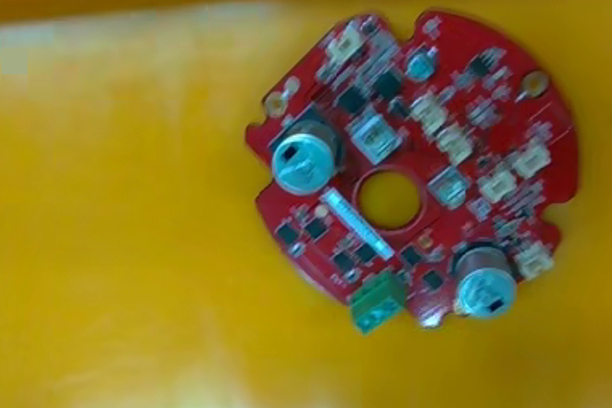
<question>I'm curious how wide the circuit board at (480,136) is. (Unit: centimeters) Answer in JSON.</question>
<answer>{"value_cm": 8.9}</answer>
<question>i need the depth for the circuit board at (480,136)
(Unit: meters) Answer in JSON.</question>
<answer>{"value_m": 0.172}</answer>
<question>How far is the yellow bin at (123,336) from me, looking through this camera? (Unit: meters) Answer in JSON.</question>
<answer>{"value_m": 0.216}</answer>
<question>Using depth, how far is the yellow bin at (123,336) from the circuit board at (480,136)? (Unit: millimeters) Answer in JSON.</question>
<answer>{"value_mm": 132}</answer>
